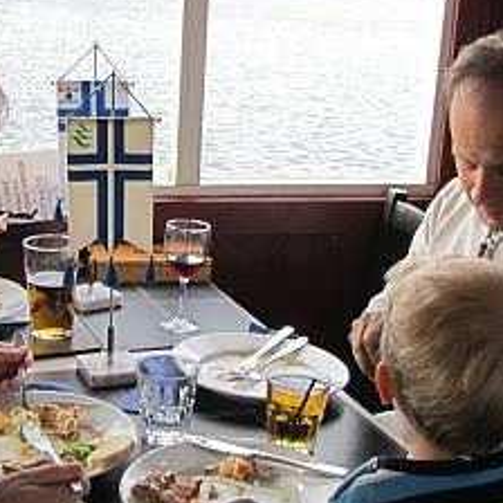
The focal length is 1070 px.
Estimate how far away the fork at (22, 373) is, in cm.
165.7
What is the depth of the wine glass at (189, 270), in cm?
217.6
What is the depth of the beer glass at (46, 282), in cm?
179.6
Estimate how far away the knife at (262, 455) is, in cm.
139.3
